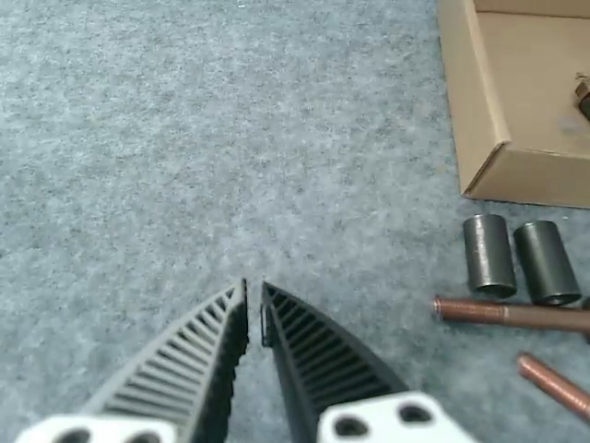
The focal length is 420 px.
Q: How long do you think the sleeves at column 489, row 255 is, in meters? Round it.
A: about 0.03 m
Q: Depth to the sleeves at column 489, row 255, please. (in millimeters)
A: about 172 mm
